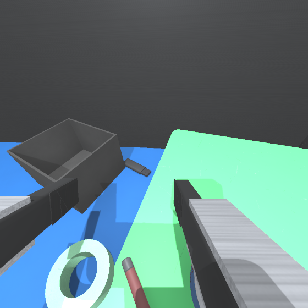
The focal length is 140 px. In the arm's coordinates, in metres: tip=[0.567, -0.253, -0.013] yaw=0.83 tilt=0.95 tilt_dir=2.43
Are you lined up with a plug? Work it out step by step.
Plug: pixel (137, 167)
Where the gripper would land if lowered straight down: (135, 219)
Offset right in the image: about -0.005 m
Offset up in the image: about 0.082 m
Image right, in the arm's axes = (cos(yaw), sin(yaw)) = (cos(0.83), sin(0.83)) = (0.675, 0.738)
Image up, in the arm's axes = (-sin(yaw), cos(yaw)) = (-0.738, 0.675)
Move = offset right * image right + offset up * image up = -0.005 * (0.675, 0.738) + 0.082 * (-0.738, 0.675) = (-0.064, 0.052) m
Goal = tip + move = (0.567, -0.253) + (-0.064, 0.052) = (0.503, -0.201) m
Length of the move = sqrt((-0.064)^2 + 0.052^2) = 0.082 m
Lined up (within 0.02 m)? 0.082 >= 0.02, so no
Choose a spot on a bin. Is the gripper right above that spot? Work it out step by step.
Bin: pixel (67, 152)
Where the gripper would land if lowered straight down: (135, 219)
Offset right in the image: about -0.129 m
Offset up in the image: about 0.112 m
Image right, in the arm's axes = (cos(yaw), sin(yaw)) = (cos(0.83), sin(0.83)) = (0.675, 0.738)
Image up, in the arm's axes = (-sin(yaw), cos(yaw)) = (-0.738, 0.675)
Move = offset right * image right + offset up * image up = -0.129 * (0.675, 0.738) + 0.112 * (-0.738, 0.675) = (-0.170, -0.020) m
Goal = tip + move = (0.567, -0.253) + (-0.170, -0.020) = (0.397, -0.273) m
Length of the move = sqrt((-0.170)^2 + (-0.020)^2) = 0.171 m
Lined up (within 0.02 m)? 0.171 >= 0.02, so no
